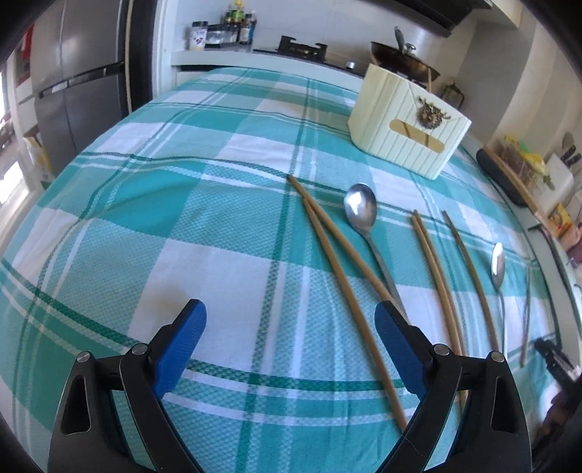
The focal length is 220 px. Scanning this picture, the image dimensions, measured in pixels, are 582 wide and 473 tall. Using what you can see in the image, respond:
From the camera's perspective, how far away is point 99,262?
4.58 inches

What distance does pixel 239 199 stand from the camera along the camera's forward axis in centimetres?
17.8

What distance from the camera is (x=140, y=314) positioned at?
0.351ft

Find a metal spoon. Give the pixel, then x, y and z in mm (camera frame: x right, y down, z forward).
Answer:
(362,211), at (63, -25, 184)

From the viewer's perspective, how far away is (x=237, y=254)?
14.8cm

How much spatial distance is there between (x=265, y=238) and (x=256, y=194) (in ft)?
0.15

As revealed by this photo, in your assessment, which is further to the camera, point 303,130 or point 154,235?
point 303,130

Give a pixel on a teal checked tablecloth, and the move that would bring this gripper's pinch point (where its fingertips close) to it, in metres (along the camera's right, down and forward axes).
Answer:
[182,237], offset (-0.075, -0.038, 0.016)

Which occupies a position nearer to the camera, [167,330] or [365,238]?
[167,330]

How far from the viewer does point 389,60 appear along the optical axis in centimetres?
58.7

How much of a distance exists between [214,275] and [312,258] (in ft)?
0.23

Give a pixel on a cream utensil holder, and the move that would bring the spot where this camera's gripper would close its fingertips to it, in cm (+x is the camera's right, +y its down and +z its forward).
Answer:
(407, 120), offset (15.7, -19.3, 10.5)

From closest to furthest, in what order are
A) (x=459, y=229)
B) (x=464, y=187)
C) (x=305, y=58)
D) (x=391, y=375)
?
1. (x=391, y=375)
2. (x=459, y=229)
3. (x=464, y=187)
4. (x=305, y=58)

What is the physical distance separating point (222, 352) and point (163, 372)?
0.05m

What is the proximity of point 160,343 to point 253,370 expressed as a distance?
55 mm

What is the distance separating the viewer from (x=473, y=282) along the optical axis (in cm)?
18.1

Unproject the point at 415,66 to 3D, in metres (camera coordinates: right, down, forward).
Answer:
(0.465, -0.643, 0.540)

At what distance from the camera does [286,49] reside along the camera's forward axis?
601mm

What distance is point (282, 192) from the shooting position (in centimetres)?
19.5

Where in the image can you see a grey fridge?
(73, 91)

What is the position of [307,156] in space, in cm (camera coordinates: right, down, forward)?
(2.1, -9.5, 24.3)
